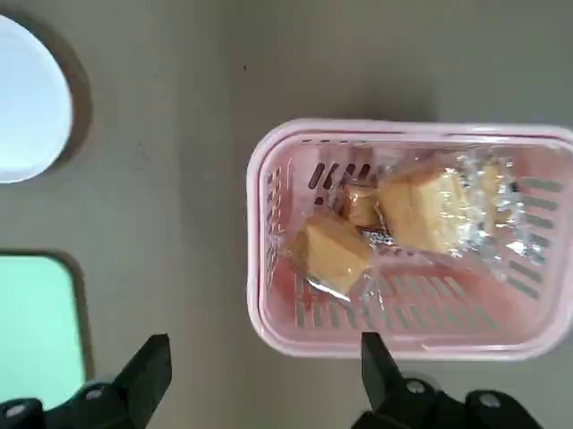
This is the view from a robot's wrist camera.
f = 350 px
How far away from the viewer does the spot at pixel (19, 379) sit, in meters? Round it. About 0.48 meters.
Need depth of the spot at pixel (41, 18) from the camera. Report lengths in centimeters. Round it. The depth is 38 centimeters.
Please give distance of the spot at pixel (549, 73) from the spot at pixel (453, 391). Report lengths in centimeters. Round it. Estimated: 42 centimeters.
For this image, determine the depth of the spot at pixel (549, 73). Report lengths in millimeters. Somewhere near 387 millimeters.
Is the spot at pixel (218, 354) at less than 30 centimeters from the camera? No
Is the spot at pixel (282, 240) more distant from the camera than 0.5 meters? No
